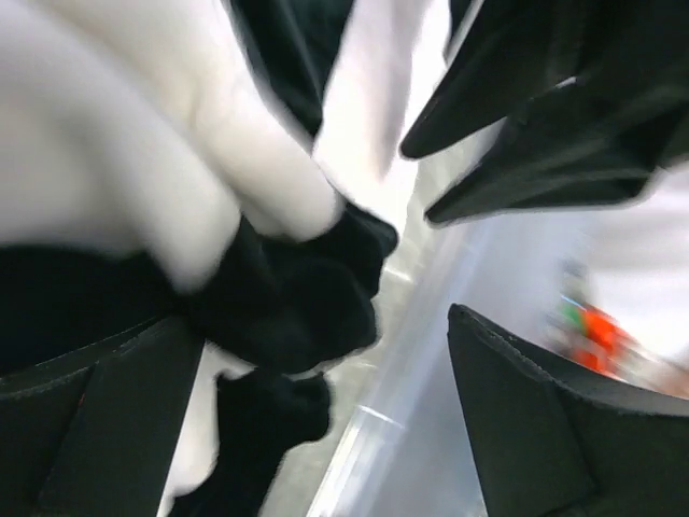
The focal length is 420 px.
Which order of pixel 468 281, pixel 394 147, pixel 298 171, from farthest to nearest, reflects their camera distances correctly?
pixel 468 281 → pixel 394 147 → pixel 298 171

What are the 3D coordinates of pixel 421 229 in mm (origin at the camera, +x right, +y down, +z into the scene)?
(76, -31, 411)

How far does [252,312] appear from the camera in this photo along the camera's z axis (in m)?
0.14

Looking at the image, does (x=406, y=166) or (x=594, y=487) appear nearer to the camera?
(x=594, y=487)

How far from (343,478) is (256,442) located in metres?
0.16

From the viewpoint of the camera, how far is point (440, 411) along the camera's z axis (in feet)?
1.68

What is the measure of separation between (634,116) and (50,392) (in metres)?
0.15

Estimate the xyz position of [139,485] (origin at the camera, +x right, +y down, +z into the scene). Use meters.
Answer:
(-0.050, 0.055, 0.103)

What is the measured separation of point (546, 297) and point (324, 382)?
1.857 ft

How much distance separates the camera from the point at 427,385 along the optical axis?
1.565 ft

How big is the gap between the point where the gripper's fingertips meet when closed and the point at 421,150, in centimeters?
8.9

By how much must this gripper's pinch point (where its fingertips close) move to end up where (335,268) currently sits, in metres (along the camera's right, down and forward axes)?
(0.003, -0.015, 0.021)

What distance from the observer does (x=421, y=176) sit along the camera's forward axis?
1.294ft

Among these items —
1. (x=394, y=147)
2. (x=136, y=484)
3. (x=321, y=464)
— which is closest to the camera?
(x=136, y=484)

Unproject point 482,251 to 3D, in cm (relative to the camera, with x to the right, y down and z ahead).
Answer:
(17.1, -1.2, 51.6)

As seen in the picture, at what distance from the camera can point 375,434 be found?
16.41 inches

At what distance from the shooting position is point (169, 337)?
0.390 feet

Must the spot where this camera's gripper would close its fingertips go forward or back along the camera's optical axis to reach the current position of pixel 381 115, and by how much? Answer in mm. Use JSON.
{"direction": "forward", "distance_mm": 57}

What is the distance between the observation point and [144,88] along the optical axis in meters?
0.11

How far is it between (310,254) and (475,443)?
8.7 cm

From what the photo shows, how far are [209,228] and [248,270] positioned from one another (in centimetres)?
1.9

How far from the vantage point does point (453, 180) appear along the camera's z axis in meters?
0.44

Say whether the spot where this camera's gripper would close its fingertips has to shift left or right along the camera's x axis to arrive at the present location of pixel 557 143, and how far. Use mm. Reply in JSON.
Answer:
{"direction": "right", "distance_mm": 71}

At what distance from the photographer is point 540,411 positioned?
0.08 meters

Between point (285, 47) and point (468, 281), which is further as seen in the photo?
point (468, 281)

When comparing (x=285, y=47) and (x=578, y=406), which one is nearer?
(x=578, y=406)
